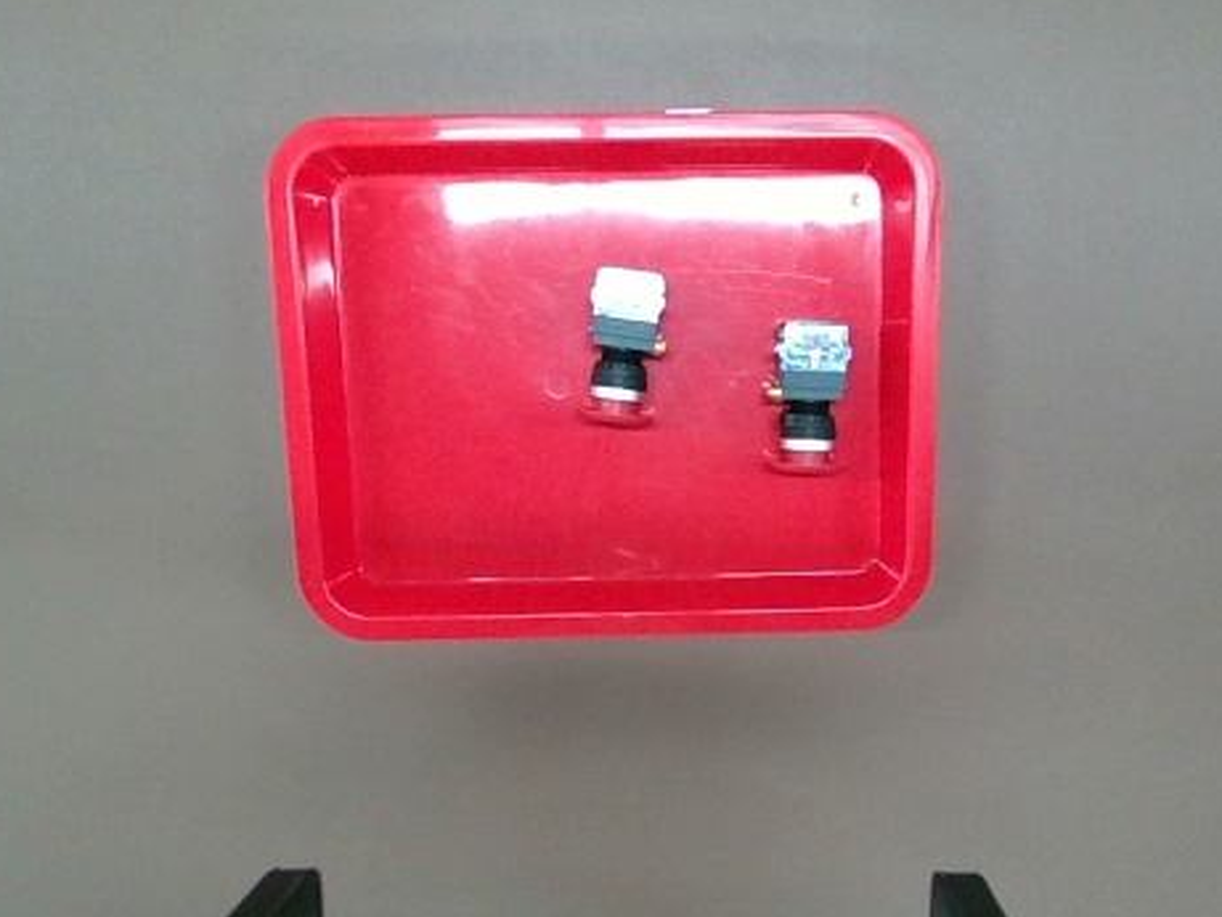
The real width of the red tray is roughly 13.1 inches.
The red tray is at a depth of 22.1 inches.
